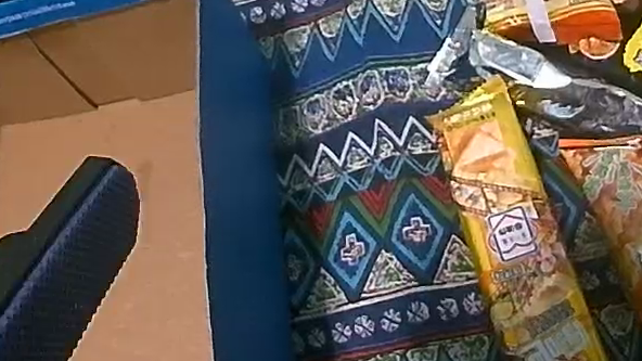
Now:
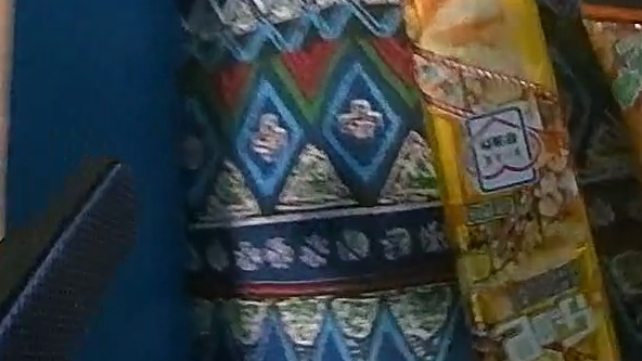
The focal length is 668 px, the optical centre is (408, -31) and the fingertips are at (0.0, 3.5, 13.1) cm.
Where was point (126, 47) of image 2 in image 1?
[253, 201]
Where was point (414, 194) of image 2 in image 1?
[457, 276]
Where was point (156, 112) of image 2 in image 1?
[271, 244]
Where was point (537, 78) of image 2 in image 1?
[532, 188]
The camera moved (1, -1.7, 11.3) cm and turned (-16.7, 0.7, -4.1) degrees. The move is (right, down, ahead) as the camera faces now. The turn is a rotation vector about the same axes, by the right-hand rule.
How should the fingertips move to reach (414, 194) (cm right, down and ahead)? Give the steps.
In image 1: (457, 276)
Lens distortion: too large to triangulate
Depth ≈ 21.0 cm
Right of the camera ≈ 0.2 cm
Down from the camera ≈ 7.4 cm
Offset = (right, down, depth) − fingertips = (0.2, 7.4, 21.0) − (0.0, 3.5, 13.1) = (0.2, 3.9, 7.9) cm
Between the fingers? no
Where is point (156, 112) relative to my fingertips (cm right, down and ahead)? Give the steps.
In image 1: (271, 244)
Lens distortion: large, but it has little effect on this depth
Corrected for the turn = (271, 244) rotated by (16.7, -0.7, 4.1) degrees = (261, 26)
Parallax in x = 261 − 156 = 105 px
Pixels from centre = 261 − 408 = -147 px
Depth = (focal length × move right − pixels from centre × move ahead) ÷ parallax = (668 × 1 − (-147) × 11.3) ÷ 105 = (668 − (-1661.1)) ÷ 105 = 2329.1 ÷ 105 = 22.2 cm
Right of the camera ≈ -9.0 cm
Down from the camera ≈ 5.1 cm
Offset = (right, down, depth) − fingertips = (-9.0, 5.1, 22.2) − (0.0, 3.5, 13.1) = (-9.0, 1.6, 9.1) cm
Between the fingers? no
